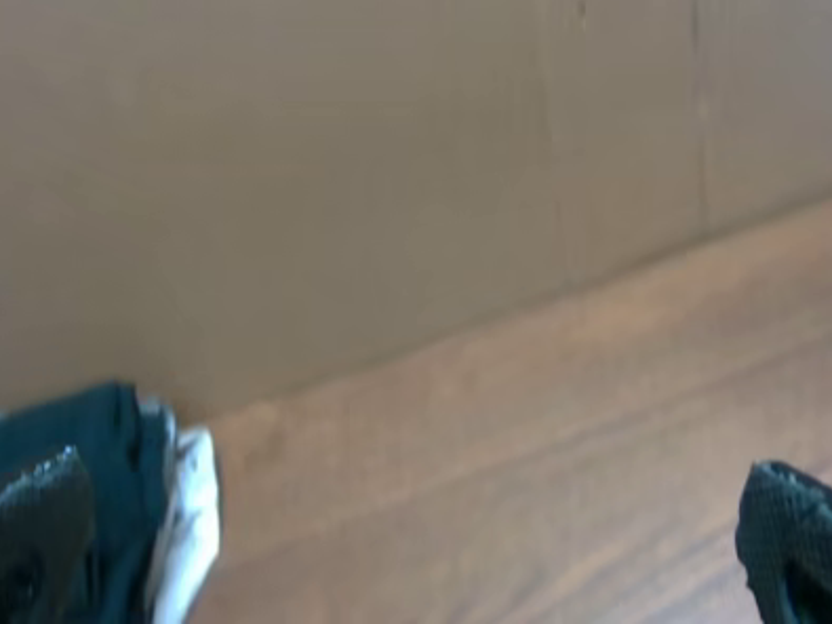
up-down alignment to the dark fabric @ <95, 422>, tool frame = down by 9 inches
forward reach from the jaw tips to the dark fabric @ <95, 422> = 11 inches
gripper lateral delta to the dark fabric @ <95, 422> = left by 8 inches
